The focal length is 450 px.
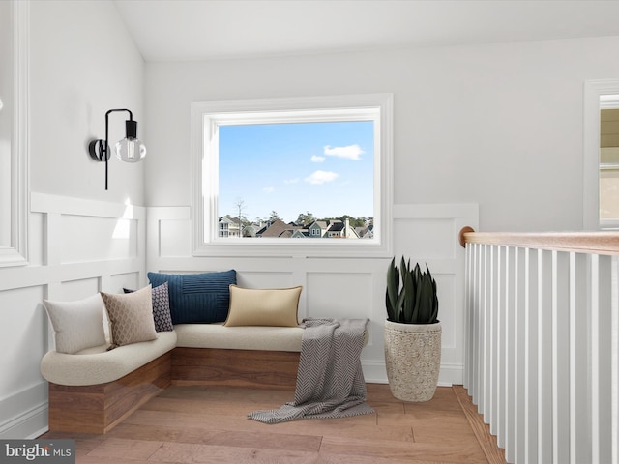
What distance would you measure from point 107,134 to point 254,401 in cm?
175

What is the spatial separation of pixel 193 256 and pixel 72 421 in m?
1.31

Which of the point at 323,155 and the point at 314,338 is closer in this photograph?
the point at 314,338

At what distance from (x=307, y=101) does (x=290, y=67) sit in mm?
273

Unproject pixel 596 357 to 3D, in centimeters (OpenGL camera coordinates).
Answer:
(63, -28, -99)

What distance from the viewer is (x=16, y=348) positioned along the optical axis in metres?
2.00

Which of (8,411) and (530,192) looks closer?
(8,411)

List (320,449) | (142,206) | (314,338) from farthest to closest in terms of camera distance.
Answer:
(142,206) > (314,338) > (320,449)

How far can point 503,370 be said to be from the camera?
6.05ft

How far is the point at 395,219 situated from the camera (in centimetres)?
289

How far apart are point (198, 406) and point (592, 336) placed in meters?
1.99

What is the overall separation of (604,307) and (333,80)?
236 centimetres

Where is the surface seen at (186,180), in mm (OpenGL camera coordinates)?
(-858, 360, -3121)

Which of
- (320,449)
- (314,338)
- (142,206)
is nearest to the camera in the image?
(320,449)

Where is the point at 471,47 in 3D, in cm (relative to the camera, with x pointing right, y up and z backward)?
(103, 117, -284)

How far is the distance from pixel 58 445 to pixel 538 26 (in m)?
3.36

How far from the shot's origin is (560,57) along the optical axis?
9.05 feet

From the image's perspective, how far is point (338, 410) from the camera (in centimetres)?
233

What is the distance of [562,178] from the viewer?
9.04 ft

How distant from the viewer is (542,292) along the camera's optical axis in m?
1.35

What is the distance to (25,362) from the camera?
6.75 ft

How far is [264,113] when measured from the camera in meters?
3.09

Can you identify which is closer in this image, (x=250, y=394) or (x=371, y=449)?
(x=371, y=449)
